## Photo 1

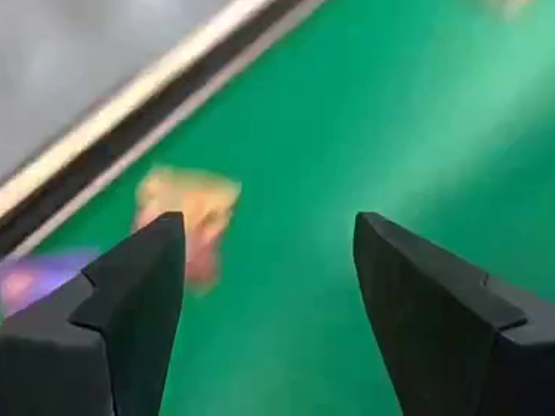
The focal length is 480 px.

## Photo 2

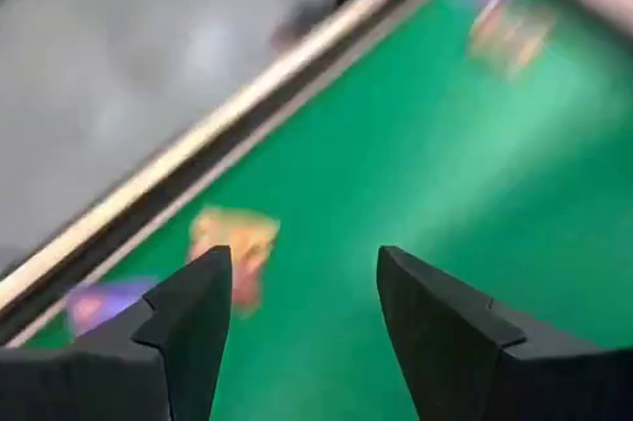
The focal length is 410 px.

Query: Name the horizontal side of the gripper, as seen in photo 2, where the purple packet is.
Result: left
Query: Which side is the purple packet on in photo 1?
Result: left
